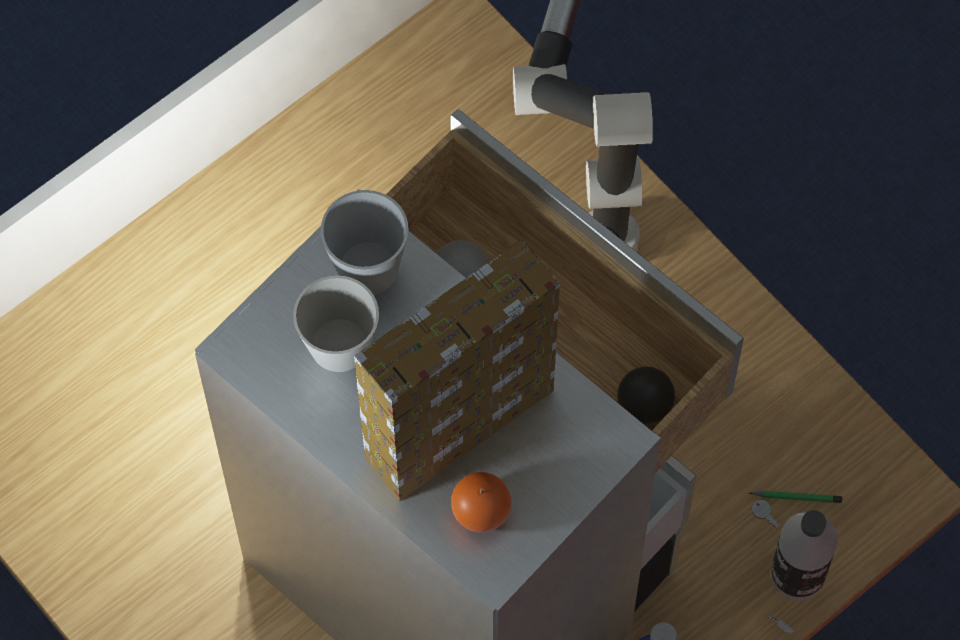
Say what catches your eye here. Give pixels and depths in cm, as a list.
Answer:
- box (458, 369): 281.1 cm

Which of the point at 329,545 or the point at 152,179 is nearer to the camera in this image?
the point at 329,545

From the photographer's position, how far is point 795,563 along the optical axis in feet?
11.663

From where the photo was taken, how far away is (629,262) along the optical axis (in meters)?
3.141

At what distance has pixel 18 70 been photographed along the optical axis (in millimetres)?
4788

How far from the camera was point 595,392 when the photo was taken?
3.062 meters

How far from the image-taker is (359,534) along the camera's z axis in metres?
3.143

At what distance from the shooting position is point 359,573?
3.281m

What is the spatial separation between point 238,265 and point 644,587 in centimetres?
71.0

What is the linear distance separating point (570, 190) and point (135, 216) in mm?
584

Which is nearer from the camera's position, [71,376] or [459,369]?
[459,369]

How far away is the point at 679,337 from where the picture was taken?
317.4 cm

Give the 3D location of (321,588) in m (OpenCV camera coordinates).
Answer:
(-0.190, 0.322, 3.487)

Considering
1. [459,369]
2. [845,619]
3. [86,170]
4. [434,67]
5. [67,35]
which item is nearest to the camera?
[459,369]

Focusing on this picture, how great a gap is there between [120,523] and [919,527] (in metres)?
1.022

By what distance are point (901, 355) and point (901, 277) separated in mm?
135

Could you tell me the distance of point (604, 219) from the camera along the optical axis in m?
3.758

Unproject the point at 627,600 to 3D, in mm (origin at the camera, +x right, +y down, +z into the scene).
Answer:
(178, 338, 3501)
